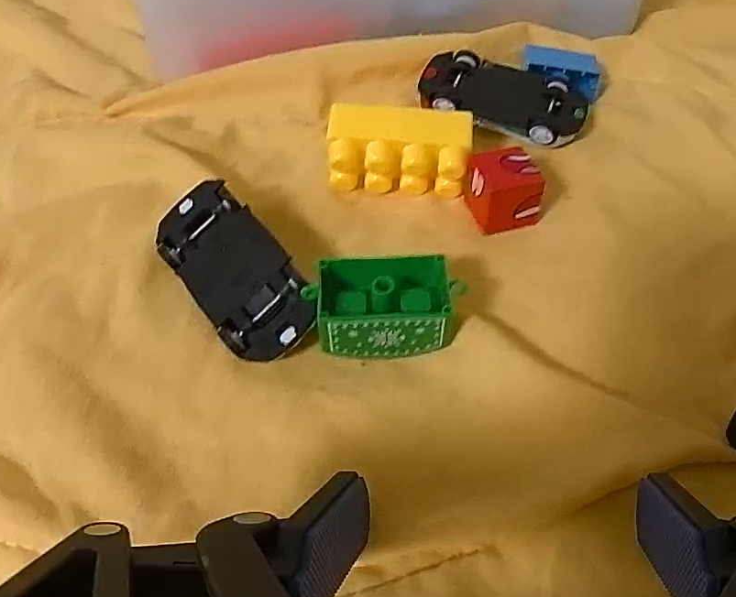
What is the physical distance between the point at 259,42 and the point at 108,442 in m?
0.177

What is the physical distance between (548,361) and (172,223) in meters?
0.118

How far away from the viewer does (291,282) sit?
18.7 cm

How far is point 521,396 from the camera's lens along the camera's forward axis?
17.3cm

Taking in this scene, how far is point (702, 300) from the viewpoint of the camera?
0.191 m

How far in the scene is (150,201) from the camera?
0.732ft

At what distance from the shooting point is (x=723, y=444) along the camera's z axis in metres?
0.154

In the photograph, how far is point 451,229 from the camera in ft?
0.714

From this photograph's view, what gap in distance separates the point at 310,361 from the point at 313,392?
1.0 centimetres

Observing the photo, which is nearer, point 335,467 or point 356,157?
point 335,467

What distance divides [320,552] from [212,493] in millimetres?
63

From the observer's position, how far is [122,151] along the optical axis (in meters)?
0.233

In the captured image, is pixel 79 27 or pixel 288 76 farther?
pixel 79 27

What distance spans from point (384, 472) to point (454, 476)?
0.056ft

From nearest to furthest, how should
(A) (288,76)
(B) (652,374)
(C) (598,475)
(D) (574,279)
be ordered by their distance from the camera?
(C) (598,475) < (B) (652,374) < (D) (574,279) < (A) (288,76)

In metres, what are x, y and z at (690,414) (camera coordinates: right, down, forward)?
(0.084, 0.031, 0.164)

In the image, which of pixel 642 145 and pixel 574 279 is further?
pixel 642 145

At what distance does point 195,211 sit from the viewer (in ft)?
0.667

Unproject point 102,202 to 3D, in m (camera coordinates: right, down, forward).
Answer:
(-0.093, -0.033, 0.223)

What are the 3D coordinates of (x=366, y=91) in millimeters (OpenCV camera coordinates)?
(-3, -80, 258)

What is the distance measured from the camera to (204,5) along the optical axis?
25.3cm

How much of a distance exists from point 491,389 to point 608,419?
31 mm

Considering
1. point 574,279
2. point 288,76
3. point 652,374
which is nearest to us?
point 652,374
